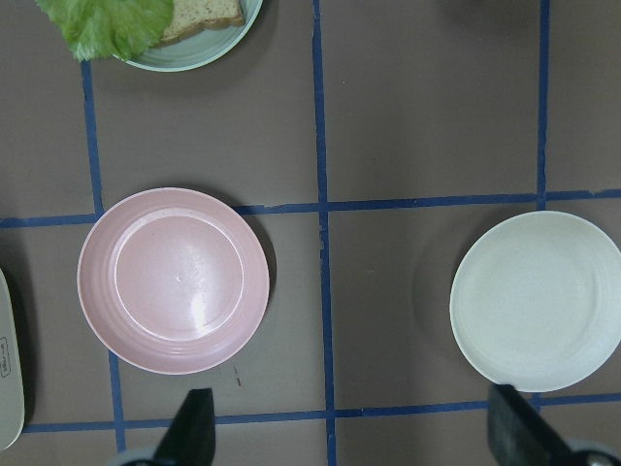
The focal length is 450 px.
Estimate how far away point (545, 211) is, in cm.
50.6
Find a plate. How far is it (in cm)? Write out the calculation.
Location: (173, 277)
Endpoints: (78, 281), (268, 281)
Size in pixels = 268 - 78 = 190 px
Actual size ≈ 20.1 cm
Depth = focal length × actual size / size in pixels = 450 × 20.1 / 190 = 47.6 cm
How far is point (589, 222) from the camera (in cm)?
48.0
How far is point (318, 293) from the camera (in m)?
0.51
